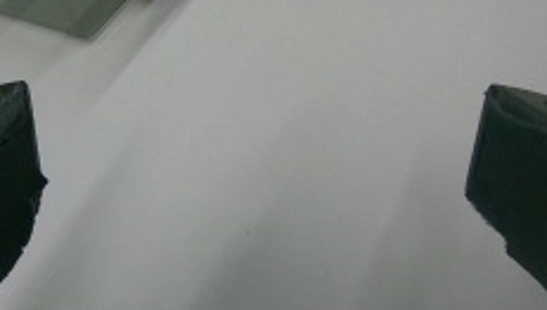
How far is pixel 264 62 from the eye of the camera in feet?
0.542

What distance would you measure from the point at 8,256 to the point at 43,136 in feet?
0.296

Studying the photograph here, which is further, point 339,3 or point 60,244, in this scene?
point 339,3

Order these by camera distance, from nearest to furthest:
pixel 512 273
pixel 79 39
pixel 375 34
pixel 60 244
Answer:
pixel 512 273 < pixel 60 244 < pixel 375 34 < pixel 79 39

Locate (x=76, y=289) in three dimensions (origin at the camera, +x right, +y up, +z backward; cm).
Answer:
(-5.1, -3.5, -13.0)

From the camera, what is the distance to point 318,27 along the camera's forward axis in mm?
170

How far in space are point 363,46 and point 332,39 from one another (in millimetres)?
10

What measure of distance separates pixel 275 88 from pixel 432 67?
0.046 m

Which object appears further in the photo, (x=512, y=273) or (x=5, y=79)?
(x=5, y=79)

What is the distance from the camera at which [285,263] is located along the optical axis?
126 mm

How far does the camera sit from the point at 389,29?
0.540 ft

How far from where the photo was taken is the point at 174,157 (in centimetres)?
15.0

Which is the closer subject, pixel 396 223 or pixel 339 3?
pixel 396 223

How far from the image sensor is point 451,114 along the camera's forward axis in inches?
5.63

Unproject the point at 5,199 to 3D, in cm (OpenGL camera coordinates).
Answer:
(-4.4, -0.7, -8.1)

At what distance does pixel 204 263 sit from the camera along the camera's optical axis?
0.424 feet

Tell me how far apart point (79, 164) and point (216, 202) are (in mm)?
48

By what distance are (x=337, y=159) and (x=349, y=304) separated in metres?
0.039

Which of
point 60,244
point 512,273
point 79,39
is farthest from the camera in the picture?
point 79,39

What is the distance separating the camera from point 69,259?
0.135 m

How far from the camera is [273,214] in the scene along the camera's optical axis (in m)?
0.134

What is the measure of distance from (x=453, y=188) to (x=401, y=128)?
21 mm

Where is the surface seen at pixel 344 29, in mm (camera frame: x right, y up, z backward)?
(22, 41, -168)
